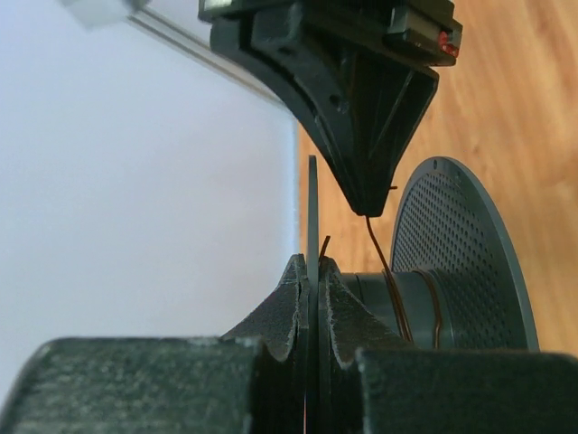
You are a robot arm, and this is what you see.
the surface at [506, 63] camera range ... 46.2 centimeters.
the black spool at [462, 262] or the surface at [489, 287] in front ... The surface at [489, 287].
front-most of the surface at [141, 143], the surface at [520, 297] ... The surface at [520, 297].
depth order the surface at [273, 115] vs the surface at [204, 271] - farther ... The surface at [273, 115].
